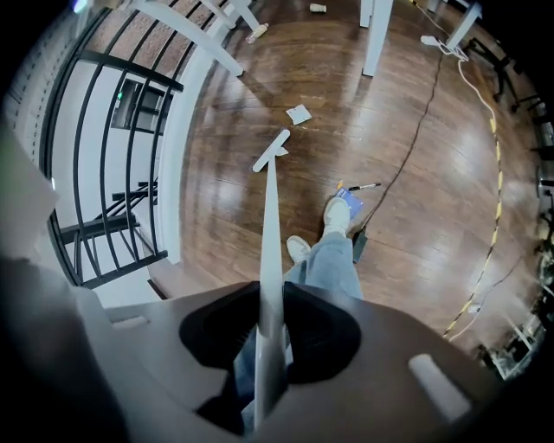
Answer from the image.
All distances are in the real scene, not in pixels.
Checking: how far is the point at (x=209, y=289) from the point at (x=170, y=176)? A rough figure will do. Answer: Looks like 100 centimeters.
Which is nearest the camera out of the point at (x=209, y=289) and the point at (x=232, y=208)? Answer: The point at (x=232, y=208), it seems.
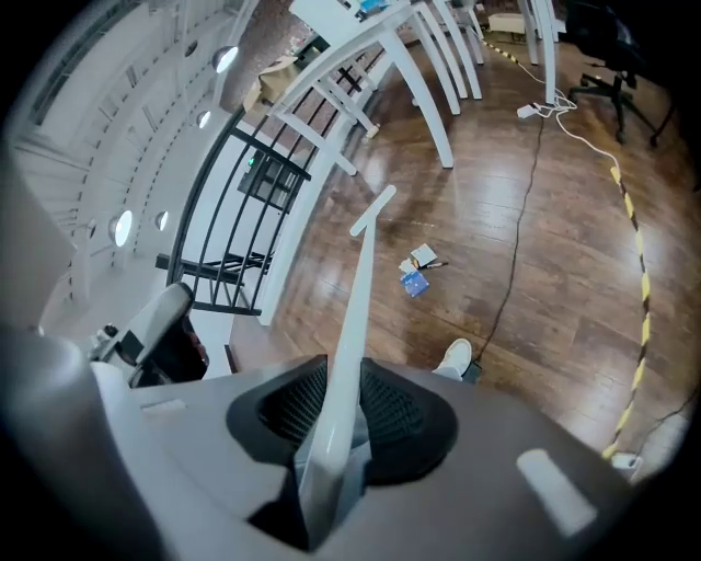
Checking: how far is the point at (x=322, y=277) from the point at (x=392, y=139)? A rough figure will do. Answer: Looks like 119 centimeters.
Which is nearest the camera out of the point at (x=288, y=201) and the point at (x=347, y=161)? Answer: The point at (x=347, y=161), it seems.
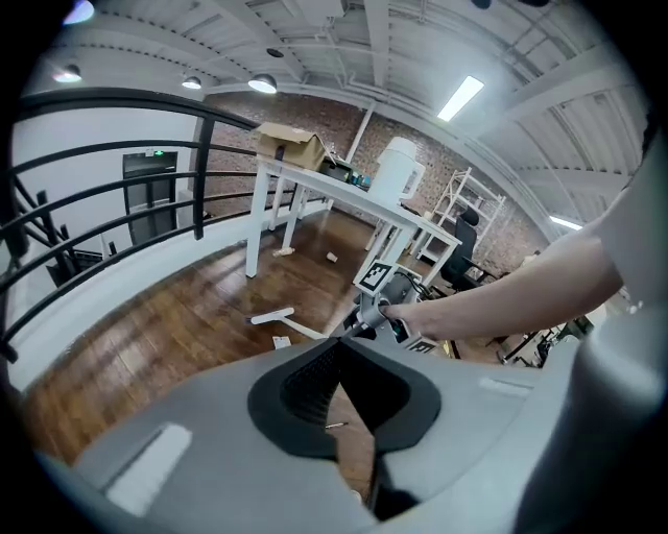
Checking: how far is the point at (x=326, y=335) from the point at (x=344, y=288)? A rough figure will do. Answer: Looks like 51 centimeters.
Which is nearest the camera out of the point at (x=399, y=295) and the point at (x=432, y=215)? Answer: The point at (x=399, y=295), it seems.
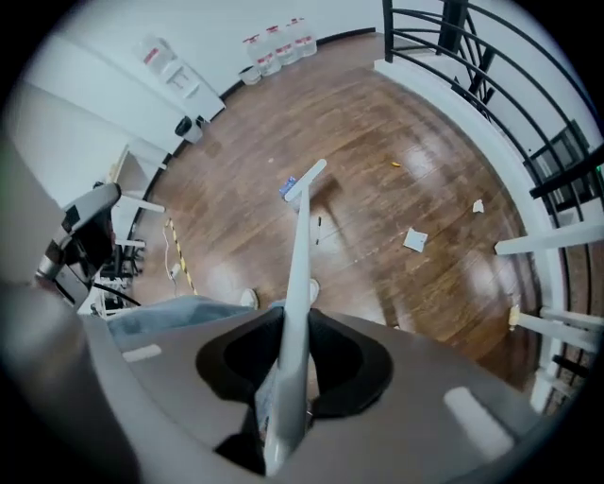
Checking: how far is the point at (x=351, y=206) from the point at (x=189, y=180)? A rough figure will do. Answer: Looks like 163 centimeters.
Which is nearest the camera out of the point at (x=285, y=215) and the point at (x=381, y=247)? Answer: The point at (x=381, y=247), it seems.
